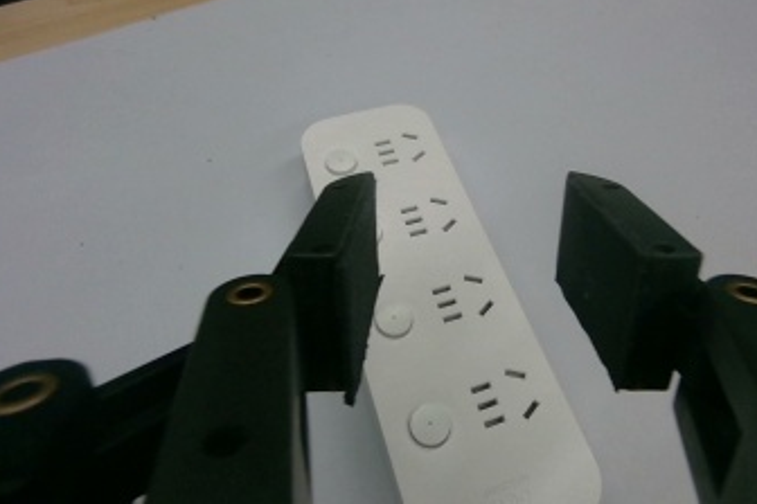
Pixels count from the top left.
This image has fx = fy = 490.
### Tell me the width of the round button at (429, 421) in the real world. Give it in cm. Return JSON.
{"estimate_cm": 1.5}

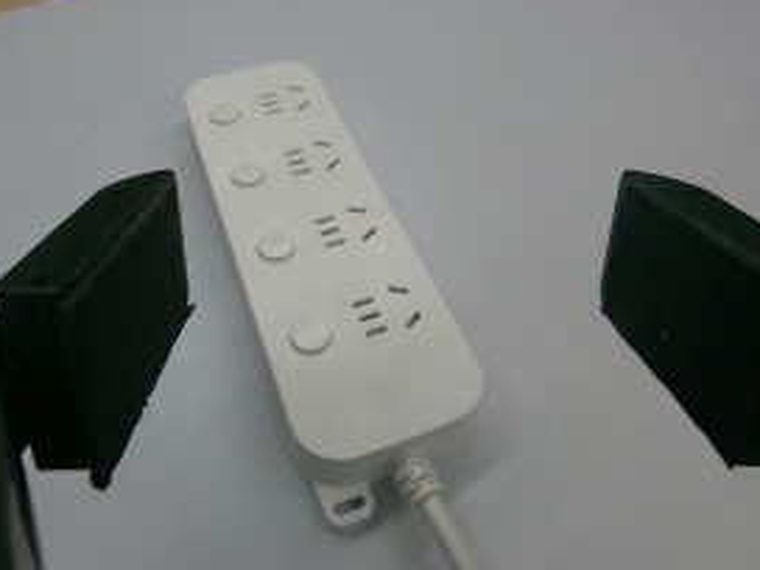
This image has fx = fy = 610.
### Tell me the width of the power strip in the real world. Give it in cm. Return JSON.
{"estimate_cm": 6.5}

